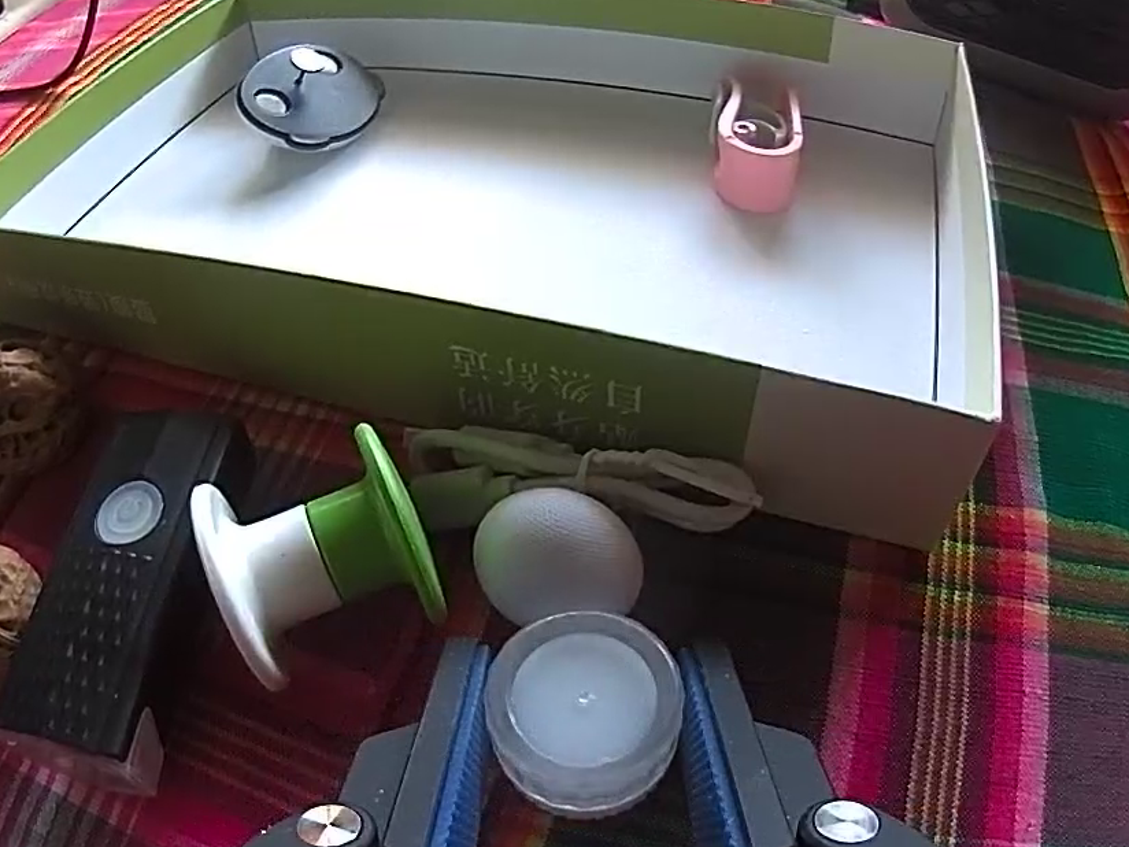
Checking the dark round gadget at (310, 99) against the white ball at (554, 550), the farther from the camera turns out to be the dark round gadget.
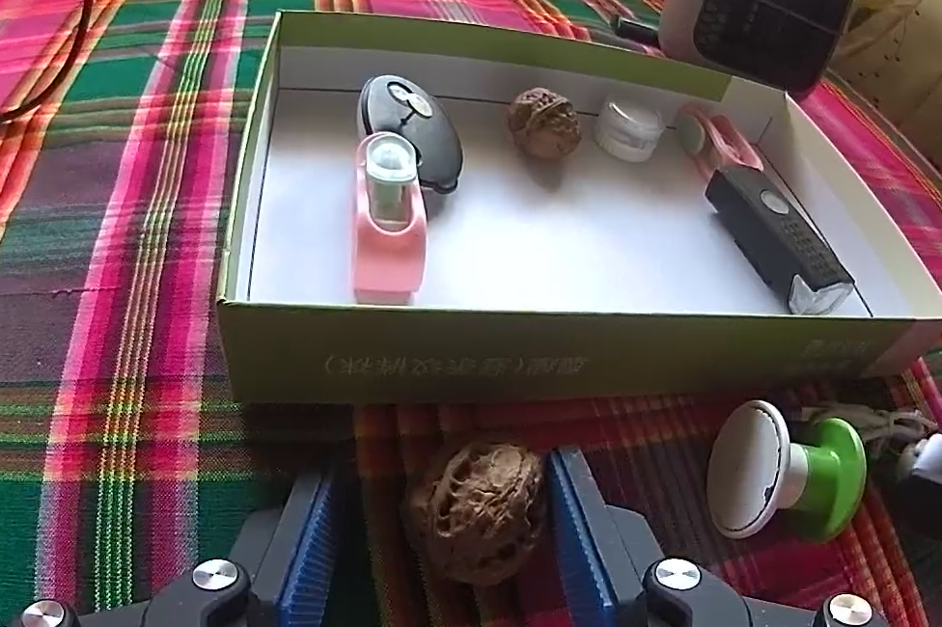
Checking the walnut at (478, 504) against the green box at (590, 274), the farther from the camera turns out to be the green box.
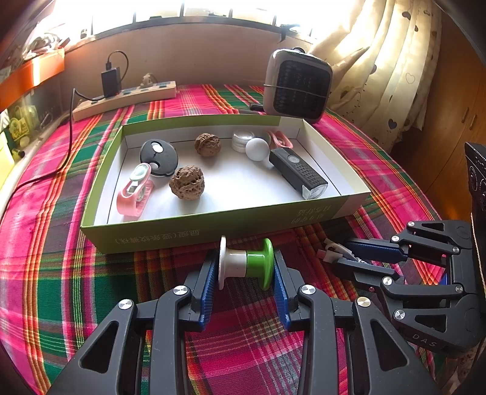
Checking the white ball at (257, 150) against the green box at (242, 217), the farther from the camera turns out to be the white ball.
